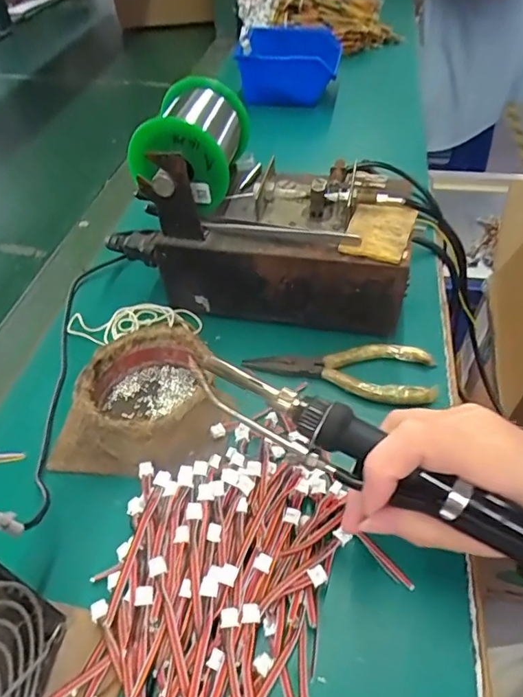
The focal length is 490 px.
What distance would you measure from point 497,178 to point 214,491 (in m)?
1.231

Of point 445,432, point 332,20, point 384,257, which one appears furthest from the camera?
point 332,20

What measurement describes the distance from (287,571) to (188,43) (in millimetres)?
955

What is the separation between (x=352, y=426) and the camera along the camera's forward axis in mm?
220

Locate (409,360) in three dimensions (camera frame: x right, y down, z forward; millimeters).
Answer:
(105, 8, 346)

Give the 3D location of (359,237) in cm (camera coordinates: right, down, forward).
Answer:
(6.5, -7.4, 32.2)

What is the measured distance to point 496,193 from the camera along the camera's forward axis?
1.210m

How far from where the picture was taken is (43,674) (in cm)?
22.6

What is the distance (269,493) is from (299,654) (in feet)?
0.247

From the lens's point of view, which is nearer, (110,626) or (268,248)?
(110,626)

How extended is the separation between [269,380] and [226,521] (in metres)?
0.119

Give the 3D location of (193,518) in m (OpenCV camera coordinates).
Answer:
(-0.034, 0.086, 0.246)

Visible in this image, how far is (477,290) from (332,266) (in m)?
0.734

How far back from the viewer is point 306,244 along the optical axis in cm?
33.3

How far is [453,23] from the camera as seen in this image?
3.348ft

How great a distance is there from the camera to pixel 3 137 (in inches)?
31.84

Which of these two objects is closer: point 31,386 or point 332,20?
point 31,386

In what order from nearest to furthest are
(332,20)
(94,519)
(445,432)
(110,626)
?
(445,432), (110,626), (94,519), (332,20)

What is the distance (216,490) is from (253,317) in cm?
16.0

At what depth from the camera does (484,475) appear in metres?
0.200

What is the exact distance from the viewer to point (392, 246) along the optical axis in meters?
0.321

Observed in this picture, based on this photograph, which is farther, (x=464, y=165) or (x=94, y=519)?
(x=464, y=165)

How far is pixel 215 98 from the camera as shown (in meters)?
0.359
